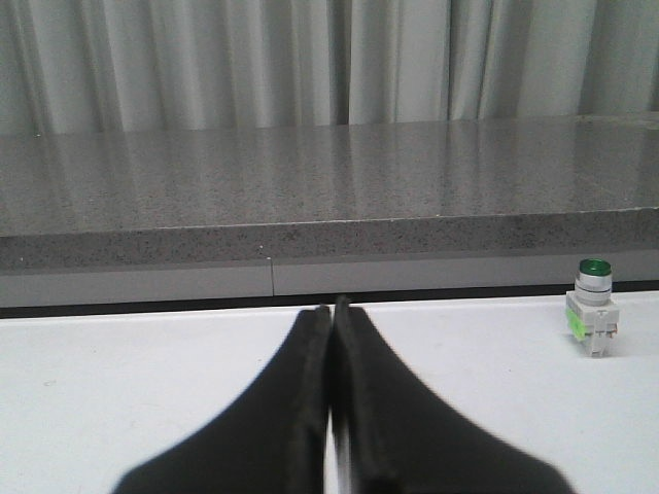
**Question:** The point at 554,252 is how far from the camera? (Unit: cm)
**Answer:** 52.8 cm

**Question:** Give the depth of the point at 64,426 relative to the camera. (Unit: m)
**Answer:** 0.386 m

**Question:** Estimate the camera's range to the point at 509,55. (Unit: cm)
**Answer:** 108.6 cm

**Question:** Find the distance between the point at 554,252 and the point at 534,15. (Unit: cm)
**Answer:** 76.1 cm

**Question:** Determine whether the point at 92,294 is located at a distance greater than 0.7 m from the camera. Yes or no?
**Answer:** no

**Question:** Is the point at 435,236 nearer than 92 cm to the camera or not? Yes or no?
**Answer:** yes

